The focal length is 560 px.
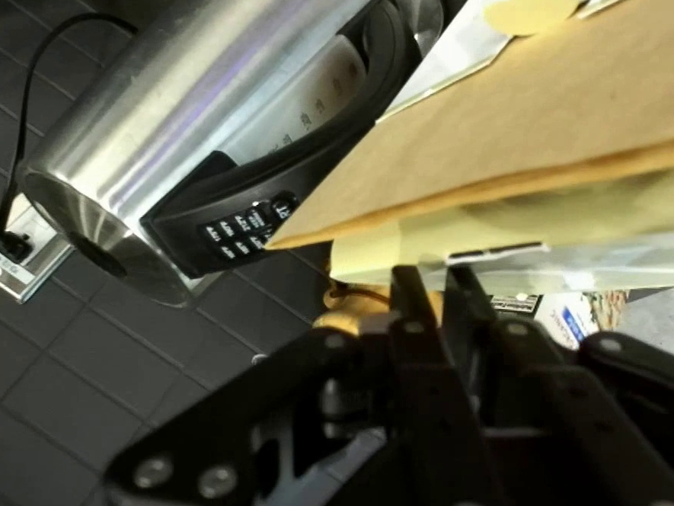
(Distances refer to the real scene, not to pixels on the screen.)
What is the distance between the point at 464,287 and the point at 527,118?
49 mm

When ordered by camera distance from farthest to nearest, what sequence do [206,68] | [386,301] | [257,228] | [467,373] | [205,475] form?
[386,301] → [206,68] → [257,228] → [467,373] → [205,475]

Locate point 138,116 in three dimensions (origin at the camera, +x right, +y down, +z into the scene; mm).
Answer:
(-100, -69, 281)

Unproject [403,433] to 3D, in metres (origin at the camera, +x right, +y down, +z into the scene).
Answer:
(0.011, 0.029, 0.089)

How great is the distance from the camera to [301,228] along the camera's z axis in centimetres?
17.9

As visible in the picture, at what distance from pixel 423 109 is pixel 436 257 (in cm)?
6.6

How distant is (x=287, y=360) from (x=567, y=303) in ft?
0.943

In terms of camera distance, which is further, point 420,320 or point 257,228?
point 257,228

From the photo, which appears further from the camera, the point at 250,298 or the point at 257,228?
the point at 250,298

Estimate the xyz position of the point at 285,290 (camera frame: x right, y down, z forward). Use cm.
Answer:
(-4.7, 3.5, 51.4)

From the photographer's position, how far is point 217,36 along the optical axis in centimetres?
30.5

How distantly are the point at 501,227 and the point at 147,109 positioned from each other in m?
0.208

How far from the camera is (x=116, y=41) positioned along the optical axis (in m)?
0.544

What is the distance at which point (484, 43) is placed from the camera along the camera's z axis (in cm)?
20.0

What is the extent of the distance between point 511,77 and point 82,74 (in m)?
0.476

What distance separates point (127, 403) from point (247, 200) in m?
0.285

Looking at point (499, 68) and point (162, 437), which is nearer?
point (162, 437)

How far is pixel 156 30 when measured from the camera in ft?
1.029

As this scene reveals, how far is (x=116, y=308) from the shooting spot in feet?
1.538

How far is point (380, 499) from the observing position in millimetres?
82

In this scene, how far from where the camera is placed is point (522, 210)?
0.461 feet

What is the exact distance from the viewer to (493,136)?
0.445 feet

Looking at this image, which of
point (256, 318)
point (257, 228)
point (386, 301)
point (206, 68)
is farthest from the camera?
point (256, 318)
